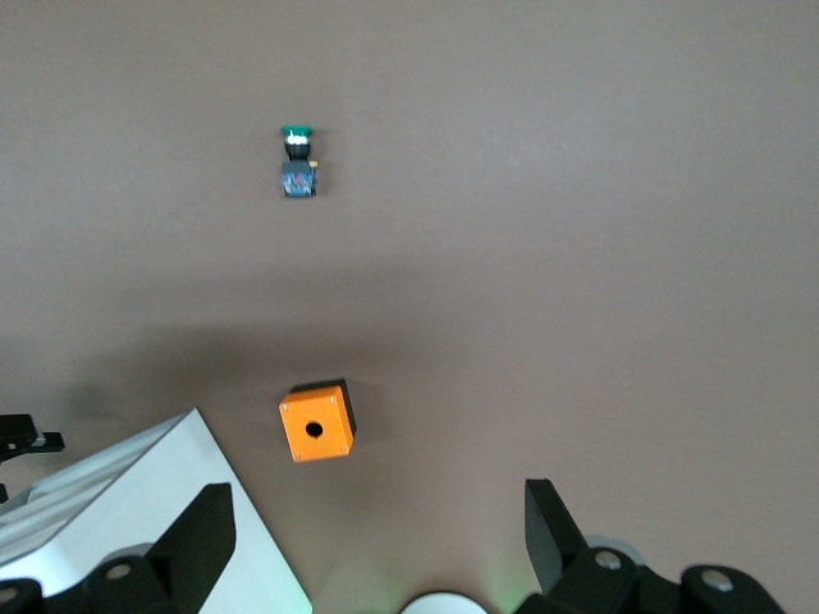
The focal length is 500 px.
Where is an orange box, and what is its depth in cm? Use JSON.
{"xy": [316, 409], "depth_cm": 59.6}
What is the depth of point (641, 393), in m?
0.632
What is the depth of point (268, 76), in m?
0.572
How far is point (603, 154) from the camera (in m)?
0.570
